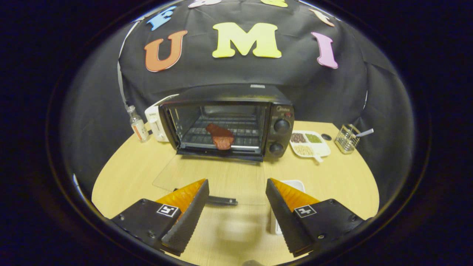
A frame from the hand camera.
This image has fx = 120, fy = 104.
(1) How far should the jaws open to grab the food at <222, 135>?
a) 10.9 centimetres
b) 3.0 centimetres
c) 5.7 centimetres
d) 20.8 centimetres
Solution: c) 5.7 centimetres
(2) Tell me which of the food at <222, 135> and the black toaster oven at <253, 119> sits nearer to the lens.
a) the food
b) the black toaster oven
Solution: a) the food
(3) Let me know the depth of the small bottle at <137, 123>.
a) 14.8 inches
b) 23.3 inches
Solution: a) 14.8 inches
